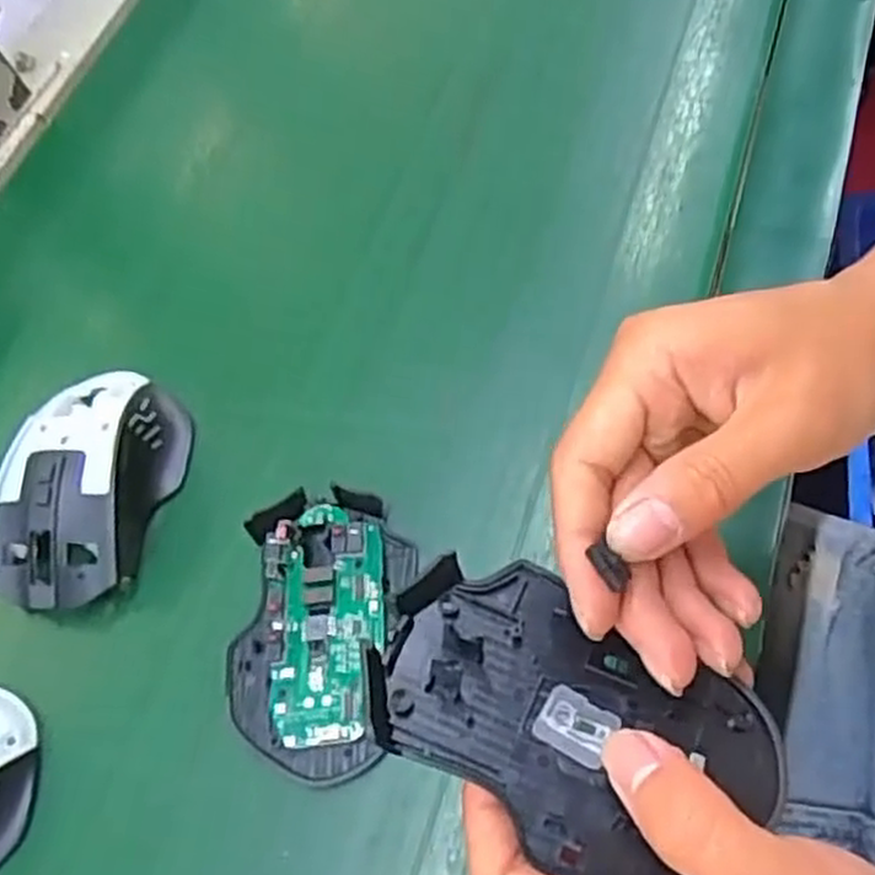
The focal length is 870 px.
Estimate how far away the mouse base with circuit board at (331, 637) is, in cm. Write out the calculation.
Opposite edges: (341, 486), (302, 782)
Actual span ≈ 12.1 cm
Span in pixels = sqrt((341 - 302)^2 + (782 - 486)^2) = 299 px
Distance from the camera = focal length * actual span / span in pixels = 870 * 12.1 / 299 = 35.2 cm
